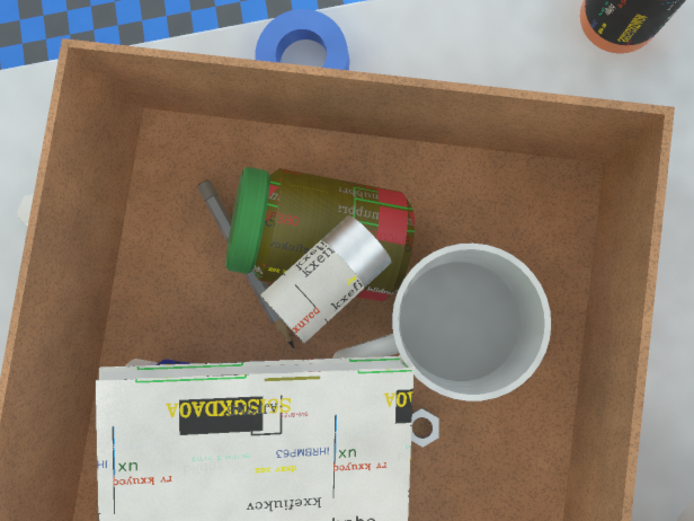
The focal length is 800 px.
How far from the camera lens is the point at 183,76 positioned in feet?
1.39

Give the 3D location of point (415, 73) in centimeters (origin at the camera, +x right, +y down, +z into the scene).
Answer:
(4.3, -11.8, 50.5)

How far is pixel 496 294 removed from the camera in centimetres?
48.5

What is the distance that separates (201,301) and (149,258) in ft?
0.14

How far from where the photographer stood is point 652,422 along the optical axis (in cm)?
47.9

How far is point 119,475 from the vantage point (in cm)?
36.0

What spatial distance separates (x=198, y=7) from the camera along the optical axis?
4.935 feet

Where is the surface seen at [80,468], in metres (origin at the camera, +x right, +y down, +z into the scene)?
(-0.165, 0.129, 0.497)

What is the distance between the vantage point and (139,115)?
1.667 ft

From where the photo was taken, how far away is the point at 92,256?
46.8cm

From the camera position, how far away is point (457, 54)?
1.654 feet

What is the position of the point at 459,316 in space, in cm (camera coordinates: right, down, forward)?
(6.7, 3.3, 48.5)

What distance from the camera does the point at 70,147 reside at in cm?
41.7

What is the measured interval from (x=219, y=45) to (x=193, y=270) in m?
0.15
